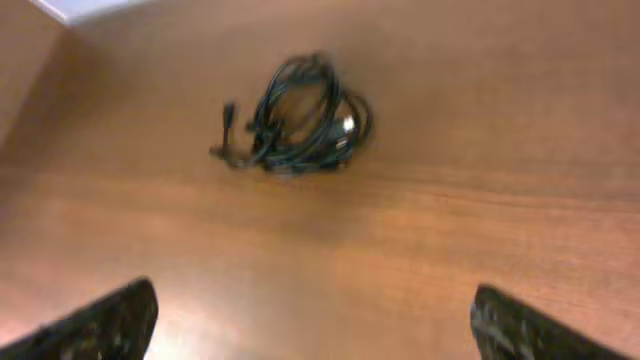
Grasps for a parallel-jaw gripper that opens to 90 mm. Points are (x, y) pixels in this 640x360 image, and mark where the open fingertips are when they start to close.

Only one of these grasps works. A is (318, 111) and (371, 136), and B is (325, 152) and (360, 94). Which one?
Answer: A

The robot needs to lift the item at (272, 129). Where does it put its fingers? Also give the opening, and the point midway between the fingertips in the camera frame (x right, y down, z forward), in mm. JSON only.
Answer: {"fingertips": [[319, 109], [353, 100]], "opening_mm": 44, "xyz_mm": [23, -88, 390]}

